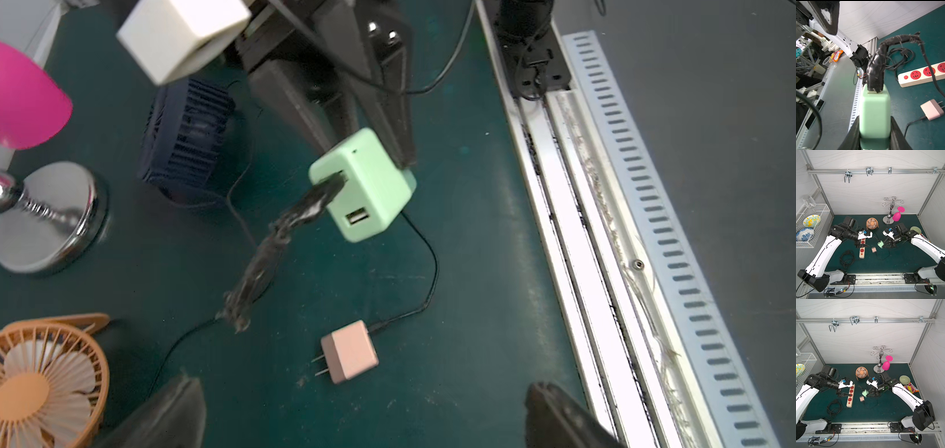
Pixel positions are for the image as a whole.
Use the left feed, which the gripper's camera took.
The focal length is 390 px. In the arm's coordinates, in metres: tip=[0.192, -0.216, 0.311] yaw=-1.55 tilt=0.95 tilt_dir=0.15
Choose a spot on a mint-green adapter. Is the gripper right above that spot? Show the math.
Mint-green adapter: at (365, 187)
Going straight down, the gripper lands at: (424, 395)
Gap right in the picture ~ -0.006 m
Gap up in the picture ~ 0.075 m
Picture right, in the arm's axes = (cos(yaw), sin(yaw)) = (cos(-1.55), sin(-1.55)) = (0.021, -1.000)
Picture up, in the arm's axes = (-sin(yaw), cos(yaw)) = (1.000, 0.021)
Move = gap right * picture right + gap up * picture up = -0.006 * (0.021, -1.000) + 0.075 * (1.000, 0.021) = (0.075, 0.008) m
Target = tip + move = (0.192, -0.216) + (0.075, 0.008) = (0.267, -0.208) m
Length of the move = sqrt(0.075**2 + 0.008**2) = 0.075 m
Lined up (within 0.02 m)? 0.075 >= 0.02, so no
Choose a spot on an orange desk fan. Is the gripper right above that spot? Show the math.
Orange desk fan: at (10, 411)
Going straight down, the gripper lands at: (424, 395)
Gap right in the picture ~ -0.330 m
Gap up in the picture ~ -0.009 m
Picture right, in the arm's axes = (cos(yaw), sin(yaw)) = (cos(-1.55), sin(-1.55)) = (0.021, -1.000)
Picture up, in the arm's axes = (-sin(yaw), cos(yaw)) = (1.000, 0.021)
Move = gap right * picture right + gap up * picture up = -0.330 * (0.021, -1.000) + (-0.009) * (1.000, 0.021) = (-0.016, 0.330) m
Target = tip + move = (0.192, -0.216) + (-0.016, 0.330) = (0.176, 0.114) m
Length of the move = sqrt((-0.016)**2 + 0.330**2) = 0.330 m
Lined up (within 0.02 m)? 0.330 >= 0.02, so no
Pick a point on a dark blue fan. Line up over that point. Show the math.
Dark blue fan: at (189, 136)
Going straight down, the gripper lands at: (424, 395)
Gap right in the picture ~ -0.220 m
Gap up in the picture ~ 0.227 m
Picture right, in the arm's axes = (cos(yaw), sin(yaw)) = (cos(-1.55), sin(-1.55)) = (0.021, -1.000)
Picture up, in the arm's axes = (-sin(yaw), cos(yaw)) = (1.000, 0.021)
Move = gap right * picture right + gap up * picture up = -0.220 * (0.021, -1.000) + 0.227 * (1.000, 0.021) = (0.222, 0.225) m
Target = tip + move = (0.192, -0.216) + (0.222, 0.225) = (0.414, 0.009) m
Length of the move = sqrt(0.222**2 + 0.225**2) = 0.316 m
Already lined up (within 0.02 m)? 0.316 >= 0.02, so no
